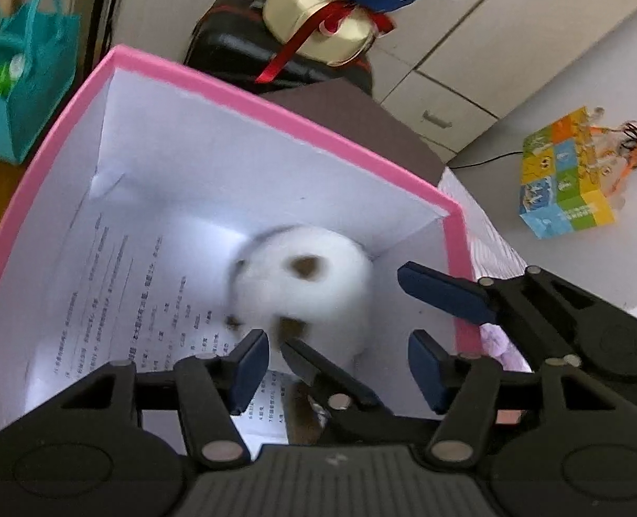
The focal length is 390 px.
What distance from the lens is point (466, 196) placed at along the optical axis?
19.12 inches

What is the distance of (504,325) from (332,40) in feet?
1.887

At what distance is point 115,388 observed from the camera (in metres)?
0.080

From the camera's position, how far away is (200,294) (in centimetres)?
23.0

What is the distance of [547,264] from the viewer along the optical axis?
0.814 metres

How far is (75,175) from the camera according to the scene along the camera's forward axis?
0.520 ft

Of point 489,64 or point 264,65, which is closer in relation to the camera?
point 264,65

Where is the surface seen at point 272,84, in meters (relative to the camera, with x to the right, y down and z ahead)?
(-0.083, -0.304, 0.634)

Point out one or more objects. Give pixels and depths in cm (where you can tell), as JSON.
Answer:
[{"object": "pink box", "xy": [327, 136], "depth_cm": 18.2}, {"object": "blurred white plush", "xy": [309, 284]}]

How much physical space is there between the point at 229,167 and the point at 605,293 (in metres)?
0.801

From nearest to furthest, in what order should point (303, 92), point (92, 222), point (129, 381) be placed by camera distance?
point (129, 381) < point (92, 222) < point (303, 92)

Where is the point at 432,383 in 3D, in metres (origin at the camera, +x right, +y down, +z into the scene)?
(0.034, 0.038, 0.110)

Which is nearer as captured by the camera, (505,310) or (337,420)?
(337,420)

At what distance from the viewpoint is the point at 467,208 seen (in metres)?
0.463

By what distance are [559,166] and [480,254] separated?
49.7cm

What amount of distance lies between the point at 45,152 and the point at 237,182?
0.379 ft

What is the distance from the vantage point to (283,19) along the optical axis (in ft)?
1.849

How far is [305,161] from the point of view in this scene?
0.194m
